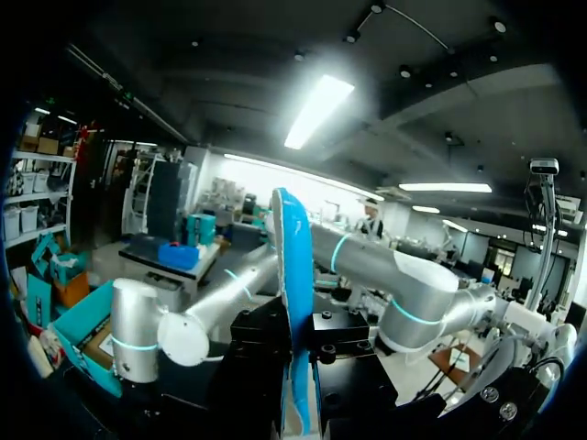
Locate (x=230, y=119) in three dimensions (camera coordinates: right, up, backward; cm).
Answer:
(-157.9, 244.3, -381.8)

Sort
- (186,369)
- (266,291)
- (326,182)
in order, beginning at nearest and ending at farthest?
(186,369), (266,291), (326,182)

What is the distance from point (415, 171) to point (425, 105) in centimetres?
276.5

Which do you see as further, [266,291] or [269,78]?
[269,78]

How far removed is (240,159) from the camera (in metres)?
4.830

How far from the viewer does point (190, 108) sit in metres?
3.360

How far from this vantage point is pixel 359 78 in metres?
1.783

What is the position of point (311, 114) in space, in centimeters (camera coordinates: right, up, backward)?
(15.1, 134.2, -207.0)

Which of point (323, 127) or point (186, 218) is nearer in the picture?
point (186, 218)

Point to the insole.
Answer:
[293,303]

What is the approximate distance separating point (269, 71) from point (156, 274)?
2.760m

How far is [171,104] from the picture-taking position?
2718 mm

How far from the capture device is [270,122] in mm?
3611

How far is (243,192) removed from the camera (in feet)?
15.774

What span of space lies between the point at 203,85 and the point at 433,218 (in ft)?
22.945

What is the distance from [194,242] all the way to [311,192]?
147.09 inches

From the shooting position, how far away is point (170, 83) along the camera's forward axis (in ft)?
7.498

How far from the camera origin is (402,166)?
386.7 cm
